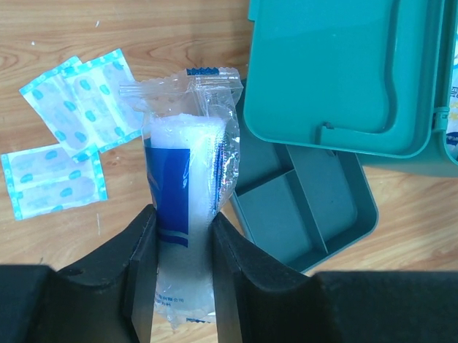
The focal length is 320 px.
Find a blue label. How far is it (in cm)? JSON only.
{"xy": [166, 160], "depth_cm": 11.9}
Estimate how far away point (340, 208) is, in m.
0.377
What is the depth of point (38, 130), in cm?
30.1
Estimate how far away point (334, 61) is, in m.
0.277
